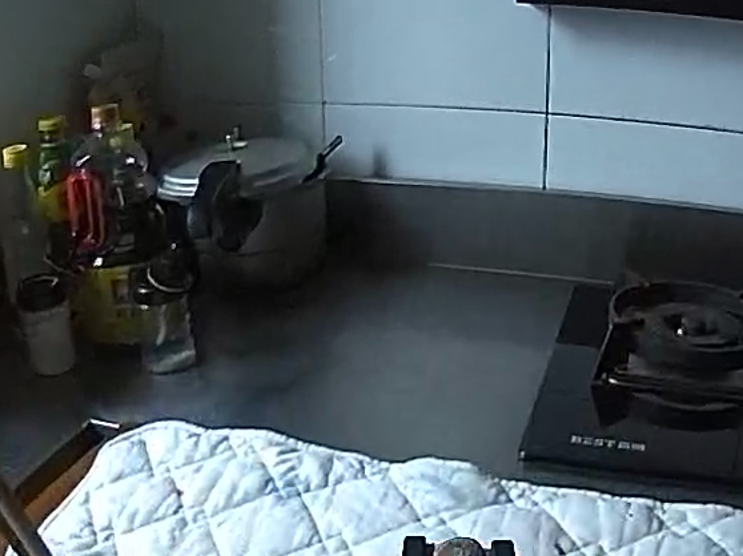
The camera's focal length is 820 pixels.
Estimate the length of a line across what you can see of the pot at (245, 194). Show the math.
True span ≈ 19.3 cm
Edge pixels: (237, 284), (252, 139)
Span in the image = √((252 − 237)² + (284 − 139)²) = 146 px
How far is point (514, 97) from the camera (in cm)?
107.8
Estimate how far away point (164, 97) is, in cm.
121.2
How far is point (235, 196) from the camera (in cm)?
95.8
